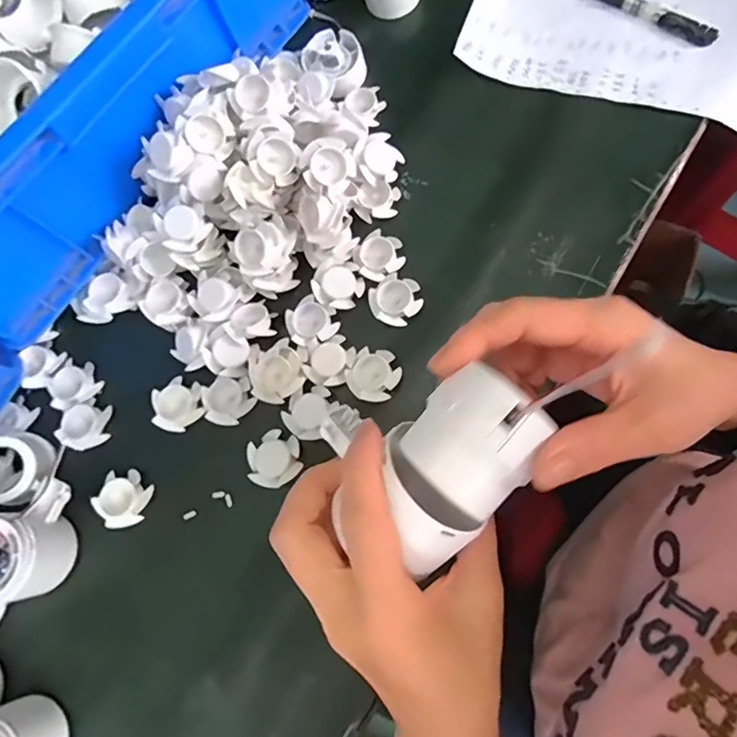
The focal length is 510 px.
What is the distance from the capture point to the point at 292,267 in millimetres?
429

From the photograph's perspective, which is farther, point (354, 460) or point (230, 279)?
point (230, 279)

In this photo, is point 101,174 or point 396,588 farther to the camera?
point 101,174

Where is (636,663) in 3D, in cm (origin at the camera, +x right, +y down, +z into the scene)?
(12.1, 13.2, 22.3)

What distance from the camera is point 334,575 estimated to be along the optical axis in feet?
0.696

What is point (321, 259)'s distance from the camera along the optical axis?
16.16 inches

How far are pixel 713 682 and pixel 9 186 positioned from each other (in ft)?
1.576

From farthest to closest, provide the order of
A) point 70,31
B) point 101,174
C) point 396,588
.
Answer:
point 101,174, point 70,31, point 396,588

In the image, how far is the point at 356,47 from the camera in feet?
1.481

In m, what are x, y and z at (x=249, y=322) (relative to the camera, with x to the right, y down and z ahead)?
(-0.092, -0.038, 0.419)

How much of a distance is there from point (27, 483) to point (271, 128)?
12.73 inches

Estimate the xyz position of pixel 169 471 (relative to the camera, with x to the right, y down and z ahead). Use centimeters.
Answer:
(-15.1, 7.9, 41.9)

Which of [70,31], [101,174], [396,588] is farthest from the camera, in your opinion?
[101,174]

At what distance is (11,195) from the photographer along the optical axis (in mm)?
370

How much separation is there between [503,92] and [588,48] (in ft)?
0.267

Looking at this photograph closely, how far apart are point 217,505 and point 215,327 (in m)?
0.137

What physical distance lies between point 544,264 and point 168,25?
1.094 ft

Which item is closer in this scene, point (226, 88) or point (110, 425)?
point (226, 88)

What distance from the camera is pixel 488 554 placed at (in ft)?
0.772

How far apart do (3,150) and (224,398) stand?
8.66 inches

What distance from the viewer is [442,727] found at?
0.212 m

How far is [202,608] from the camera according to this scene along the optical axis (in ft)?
1.277

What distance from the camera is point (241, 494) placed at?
40.4cm
